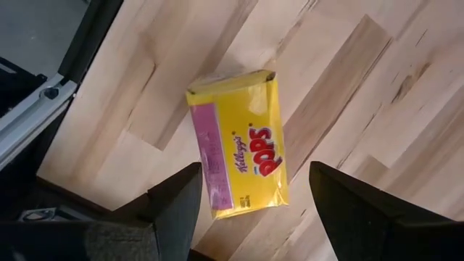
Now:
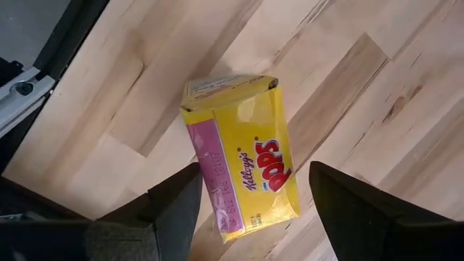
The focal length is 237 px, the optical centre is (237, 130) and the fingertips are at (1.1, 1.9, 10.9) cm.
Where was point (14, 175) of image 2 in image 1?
[46, 174]
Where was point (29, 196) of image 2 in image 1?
[59, 192]
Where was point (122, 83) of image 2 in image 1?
[137, 82]
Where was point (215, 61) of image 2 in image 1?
[222, 54]
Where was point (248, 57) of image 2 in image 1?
[253, 48]
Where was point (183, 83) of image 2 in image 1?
[193, 79]
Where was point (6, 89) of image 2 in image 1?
[36, 95]
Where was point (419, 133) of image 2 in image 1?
[431, 111]
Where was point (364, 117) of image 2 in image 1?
[371, 99]
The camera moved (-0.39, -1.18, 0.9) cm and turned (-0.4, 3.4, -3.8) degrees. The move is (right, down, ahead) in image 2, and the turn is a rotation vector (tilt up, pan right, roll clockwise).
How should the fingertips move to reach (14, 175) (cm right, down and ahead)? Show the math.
Same point in image 1: (46, 174)
Lens distortion: small
Corrected for the turn = (46, 174) rotated by (0.4, -3.4, 3.8) degrees = (19, 161)
Parallax in y = 161 − 175 = -14 px
Pixels from centre = 161 − 130 = 31 px
Depth = (focal length × move down − pixels from centre × move ahead) ÷ parallax = (237 × (-1.18) − 31 × 0.9) ÷ (-14) = (-279.66 − 27.9) ÷ (-14) = -307.56 ÷ (-14) = 22.0 cm
Right of the camera ≈ -20.9 cm
Down from the camera ≈ 4.3 cm
Offset = (right, down, depth) − fingertips = (-20.9, 4.3, 22.0) − (1.1, 1.9, 10.9) = (-22.0, 2.4, 11.1) cm
Is that point where the fingertips would close? no
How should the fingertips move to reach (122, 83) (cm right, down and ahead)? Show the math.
Same point in image 1: (137, 82)
Lens distortion: small
Corrected for the turn = (137, 82) rotated by (0.4, -3.4, 3.8) degrees = (123, 72)
Parallax in y = 72 − 83 = -11 px
Pixels from centre = 72 − 130 = -58 px
Depth = (focal length × move down − pixels from centre × move ahead) ÷ parallax = (237 × (-1.18) − (-58) × 0.9) ÷ (-11) = (-279.66 − (-52.2)) ÷ (-11) = -227.46 ÷ (-11) = 20.7 cm
Right of the camera = (x − centre x) × depth ÷ focal length = (122 − 237) × 20.7 ÷ 237 = -10.0 cm
Down from the camera = (y − centre y) × depth ÷ focal length = (83 − 130) × 20.7 ÷ 237 = -4.1 cm
Offset = (right, down, depth) − fingertips = (-10.0, -4.1, 20.7) − (1.1, 1.9, 10.9) = (-11.1, -6.0, 9.8) cm
Is that point where the fingertips would close? no
